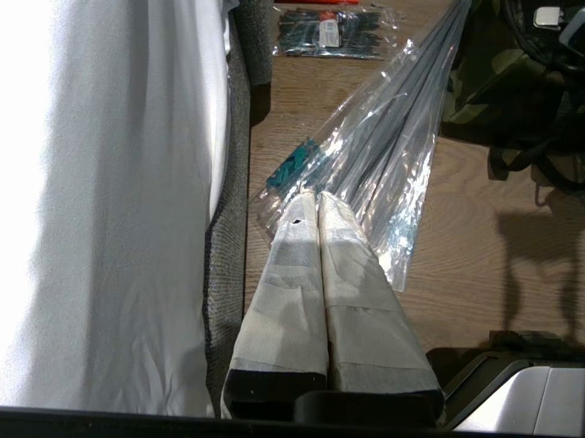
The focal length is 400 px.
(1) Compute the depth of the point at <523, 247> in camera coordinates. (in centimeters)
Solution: ~69.0cm
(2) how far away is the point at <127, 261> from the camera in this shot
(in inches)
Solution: ~7.3in
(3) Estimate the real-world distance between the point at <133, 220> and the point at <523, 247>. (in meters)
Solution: ~0.688m
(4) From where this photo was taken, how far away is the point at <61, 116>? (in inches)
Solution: ~5.5in
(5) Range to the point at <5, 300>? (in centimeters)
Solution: ~12.9cm
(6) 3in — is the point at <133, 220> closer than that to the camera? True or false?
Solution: false
